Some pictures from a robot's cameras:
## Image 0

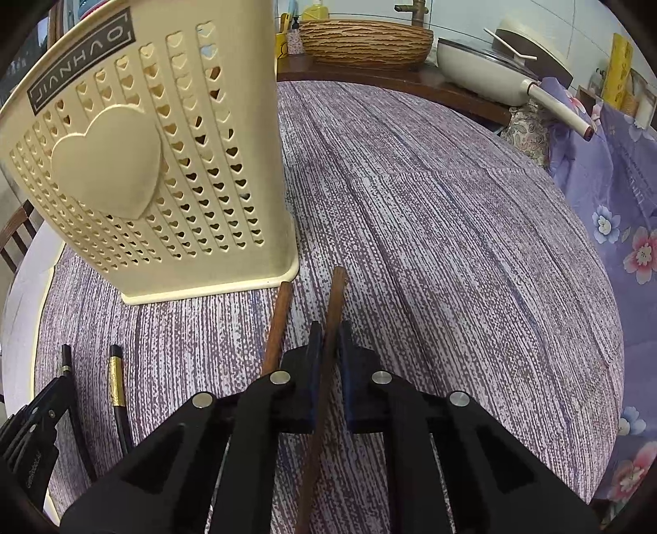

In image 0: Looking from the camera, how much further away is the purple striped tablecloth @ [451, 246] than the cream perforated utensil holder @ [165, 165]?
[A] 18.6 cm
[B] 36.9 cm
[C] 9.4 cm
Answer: C
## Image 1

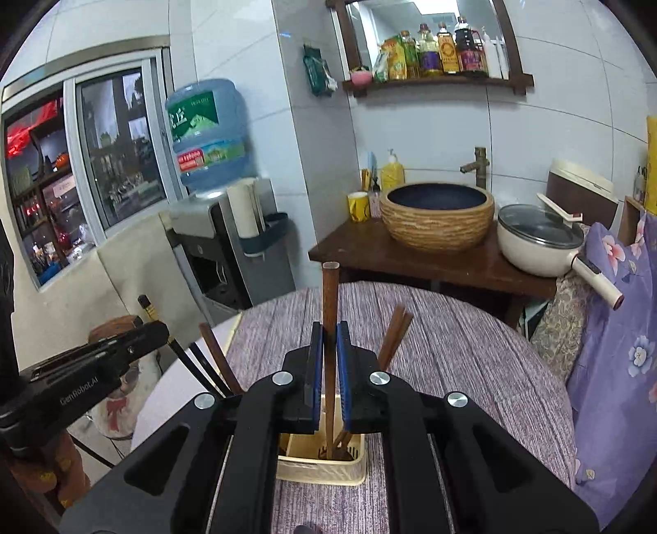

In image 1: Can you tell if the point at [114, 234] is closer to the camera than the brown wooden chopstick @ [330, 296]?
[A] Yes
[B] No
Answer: B
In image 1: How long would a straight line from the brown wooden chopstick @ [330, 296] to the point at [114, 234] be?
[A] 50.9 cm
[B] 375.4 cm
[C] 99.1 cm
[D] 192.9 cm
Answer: C
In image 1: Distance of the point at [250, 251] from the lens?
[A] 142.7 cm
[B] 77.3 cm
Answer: B
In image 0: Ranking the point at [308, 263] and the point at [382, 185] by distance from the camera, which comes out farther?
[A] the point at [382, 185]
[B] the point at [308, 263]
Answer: A
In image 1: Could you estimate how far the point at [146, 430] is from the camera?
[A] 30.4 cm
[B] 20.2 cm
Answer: A
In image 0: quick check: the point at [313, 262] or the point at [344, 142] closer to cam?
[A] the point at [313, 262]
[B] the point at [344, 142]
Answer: A
